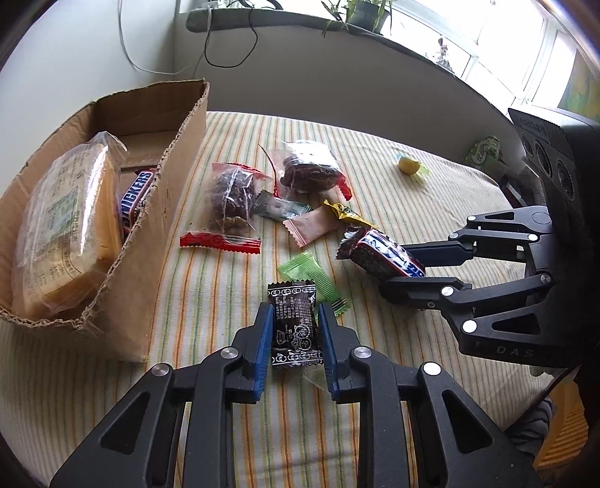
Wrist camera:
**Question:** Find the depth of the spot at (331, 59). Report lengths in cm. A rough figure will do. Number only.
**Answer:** 47

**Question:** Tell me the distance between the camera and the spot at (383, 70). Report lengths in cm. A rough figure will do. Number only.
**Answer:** 49

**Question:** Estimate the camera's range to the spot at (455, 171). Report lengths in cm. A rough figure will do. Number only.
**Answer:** 32

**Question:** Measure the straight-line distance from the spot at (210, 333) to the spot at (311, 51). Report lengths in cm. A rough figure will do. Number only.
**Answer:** 68

